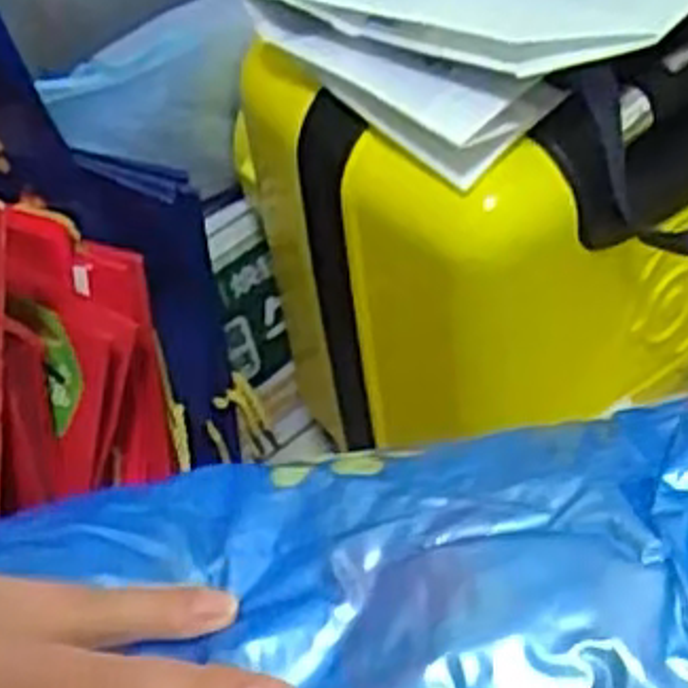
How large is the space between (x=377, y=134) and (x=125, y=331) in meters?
0.18

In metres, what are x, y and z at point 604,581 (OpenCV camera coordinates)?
(0.068, 0.062, 0.316)

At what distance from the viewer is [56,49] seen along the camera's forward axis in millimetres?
830

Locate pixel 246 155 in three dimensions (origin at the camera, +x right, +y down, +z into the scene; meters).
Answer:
(-0.063, -0.124, 0.820)

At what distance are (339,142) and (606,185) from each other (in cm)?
15.0

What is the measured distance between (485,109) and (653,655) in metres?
0.34

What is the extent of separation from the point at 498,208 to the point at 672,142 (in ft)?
0.46

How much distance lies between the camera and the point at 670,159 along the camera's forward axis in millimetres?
692

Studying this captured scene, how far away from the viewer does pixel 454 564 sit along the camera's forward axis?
0.33m

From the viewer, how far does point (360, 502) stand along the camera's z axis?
1.180ft

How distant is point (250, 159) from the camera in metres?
0.82

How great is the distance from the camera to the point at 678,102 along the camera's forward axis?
669 mm

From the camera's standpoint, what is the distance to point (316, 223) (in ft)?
2.49

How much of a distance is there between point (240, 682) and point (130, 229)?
41.4 centimetres

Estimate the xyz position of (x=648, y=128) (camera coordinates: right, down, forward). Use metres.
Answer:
(0.166, -0.118, 0.660)

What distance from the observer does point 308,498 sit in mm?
371

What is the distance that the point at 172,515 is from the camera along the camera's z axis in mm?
381

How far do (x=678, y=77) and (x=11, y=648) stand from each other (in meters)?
0.49
